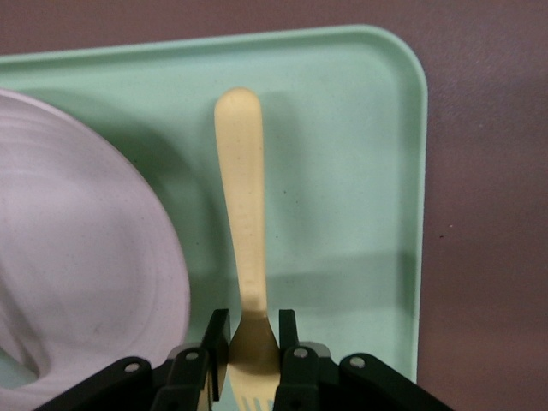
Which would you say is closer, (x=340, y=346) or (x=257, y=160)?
(x=257, y=160)

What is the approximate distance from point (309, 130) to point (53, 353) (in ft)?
0.680

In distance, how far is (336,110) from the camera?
16.8 centimetres

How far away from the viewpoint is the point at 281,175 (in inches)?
6.96

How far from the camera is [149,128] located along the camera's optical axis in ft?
0.566

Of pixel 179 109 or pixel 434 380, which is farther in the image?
pixel 434 380

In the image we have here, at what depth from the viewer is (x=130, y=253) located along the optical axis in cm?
18.7

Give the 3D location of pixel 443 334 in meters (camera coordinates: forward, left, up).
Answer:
(0.202, -0.103, -0.078)

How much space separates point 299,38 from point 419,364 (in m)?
0.203

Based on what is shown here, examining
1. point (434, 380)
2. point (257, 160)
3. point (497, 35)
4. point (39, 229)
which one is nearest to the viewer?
point (257, 160)

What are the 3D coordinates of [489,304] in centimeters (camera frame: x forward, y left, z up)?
(19.6, -12.7, -5.8)

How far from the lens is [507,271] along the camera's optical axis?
0.191m

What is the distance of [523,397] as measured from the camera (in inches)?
8.34

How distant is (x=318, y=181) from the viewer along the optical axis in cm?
17.7

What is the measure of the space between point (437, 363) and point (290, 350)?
139 millimetres

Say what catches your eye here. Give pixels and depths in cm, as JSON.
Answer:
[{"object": "tray", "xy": [342, 153], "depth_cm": 17.3}, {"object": "fork", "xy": [244, 232], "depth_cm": 14.4}, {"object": "plate", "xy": [86, 239], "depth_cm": 18.5}]

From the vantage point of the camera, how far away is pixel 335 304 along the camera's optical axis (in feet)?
0.637

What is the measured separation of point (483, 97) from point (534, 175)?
2.05 inches
